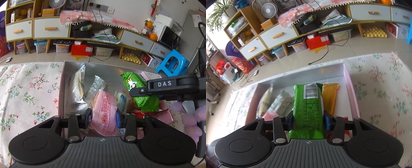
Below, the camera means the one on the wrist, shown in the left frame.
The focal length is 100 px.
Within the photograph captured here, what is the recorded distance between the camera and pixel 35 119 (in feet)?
0.471

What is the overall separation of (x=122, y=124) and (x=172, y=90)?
0.242 ft

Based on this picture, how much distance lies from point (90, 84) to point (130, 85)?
10.3 cm

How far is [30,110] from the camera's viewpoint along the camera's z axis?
15.0 centimetres

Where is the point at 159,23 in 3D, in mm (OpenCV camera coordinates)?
(746, -828, 865)

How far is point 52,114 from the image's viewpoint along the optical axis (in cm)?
16.4

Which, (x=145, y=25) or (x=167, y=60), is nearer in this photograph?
(x=145, y=25)

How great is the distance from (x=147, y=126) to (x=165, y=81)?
63 millimetres

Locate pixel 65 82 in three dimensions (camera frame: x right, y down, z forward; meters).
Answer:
(-0.090, -0.013, 0.222)

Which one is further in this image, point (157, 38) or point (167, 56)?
point (167, 56)

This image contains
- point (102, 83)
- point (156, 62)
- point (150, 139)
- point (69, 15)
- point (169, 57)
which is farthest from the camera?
point (156, 62)

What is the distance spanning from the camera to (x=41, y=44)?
2.561 feet

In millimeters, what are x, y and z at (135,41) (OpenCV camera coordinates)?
(380, -528, 965)

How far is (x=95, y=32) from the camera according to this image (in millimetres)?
870

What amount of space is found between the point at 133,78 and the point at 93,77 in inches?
4.49

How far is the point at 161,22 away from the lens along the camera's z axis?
85.9cm

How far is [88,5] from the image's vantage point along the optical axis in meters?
0.765

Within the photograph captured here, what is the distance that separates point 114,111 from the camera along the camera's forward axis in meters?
0.141

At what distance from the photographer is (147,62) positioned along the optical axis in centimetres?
124.9

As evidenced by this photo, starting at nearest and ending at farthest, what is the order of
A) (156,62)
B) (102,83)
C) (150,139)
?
(150,139), (102,83), (156,62)

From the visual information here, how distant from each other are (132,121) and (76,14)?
95.7 cm

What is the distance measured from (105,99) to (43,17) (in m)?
0.937

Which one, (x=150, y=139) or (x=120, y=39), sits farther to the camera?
(x=120, y=39)
